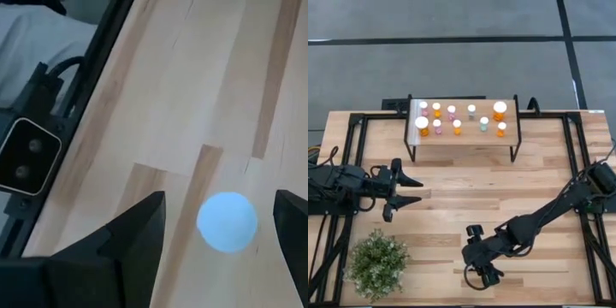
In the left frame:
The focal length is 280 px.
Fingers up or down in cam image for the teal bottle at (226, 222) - Down
